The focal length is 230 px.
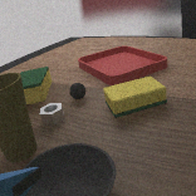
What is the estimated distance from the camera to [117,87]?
15.12 inches

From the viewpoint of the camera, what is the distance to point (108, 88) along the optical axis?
1.266 feet

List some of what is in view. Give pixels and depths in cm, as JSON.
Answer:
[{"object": "nut", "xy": [54, 116], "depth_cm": 36.6}, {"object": "bowl", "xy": [69, 182], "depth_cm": 24.2}, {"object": "sponge", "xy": [134, 96], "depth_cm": 34.6}, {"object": "ball", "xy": [77, 91], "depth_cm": 42.1}, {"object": "tray", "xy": [122, 63], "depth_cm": 58.7}, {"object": "cup", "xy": [6, 114], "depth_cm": 26.2}]

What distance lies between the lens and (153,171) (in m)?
0.24

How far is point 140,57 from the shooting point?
0.61m

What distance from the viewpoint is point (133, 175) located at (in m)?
0.24

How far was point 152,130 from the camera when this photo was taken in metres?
0.31
